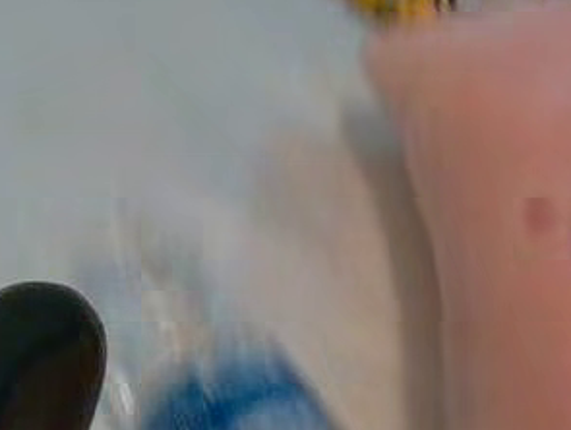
| depth reading for the surface at (442, 237) | 30.1 centimetres |
| the surface at (289, 403) z distance from camera | 24.3 centimetres |
| viewer distance to the surface at (390, 380) | 32.5 centimetres |
| distance from the surface at (390, 380) to the surface at (91, 345) | 24.5 centimetres |
